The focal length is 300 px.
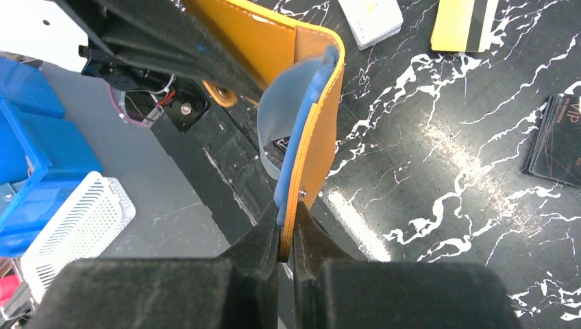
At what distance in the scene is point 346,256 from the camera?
3.17 inches

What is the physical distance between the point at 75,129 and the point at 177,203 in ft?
0.884

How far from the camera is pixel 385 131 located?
37.3 cm

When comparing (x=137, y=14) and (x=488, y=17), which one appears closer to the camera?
(x=137, y=14)

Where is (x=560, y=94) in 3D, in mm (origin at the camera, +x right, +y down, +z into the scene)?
(276, -75, 301)

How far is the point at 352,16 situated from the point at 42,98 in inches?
22.71

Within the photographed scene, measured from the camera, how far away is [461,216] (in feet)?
1.123

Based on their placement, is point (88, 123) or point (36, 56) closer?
point (36, 56)

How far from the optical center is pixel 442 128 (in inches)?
13.81

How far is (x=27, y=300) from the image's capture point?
583 mm

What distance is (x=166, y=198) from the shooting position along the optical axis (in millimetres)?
489

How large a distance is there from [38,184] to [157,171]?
168 mm

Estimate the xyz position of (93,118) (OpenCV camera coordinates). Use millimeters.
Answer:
(-370, -91, 551)

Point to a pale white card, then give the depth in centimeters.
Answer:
(373, 17), 35.8 centimeters

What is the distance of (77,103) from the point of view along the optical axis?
56.7 centimetres

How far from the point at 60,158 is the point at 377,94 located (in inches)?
19.86

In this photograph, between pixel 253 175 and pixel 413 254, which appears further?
pixel 253 175

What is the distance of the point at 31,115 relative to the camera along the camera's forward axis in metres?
0.499
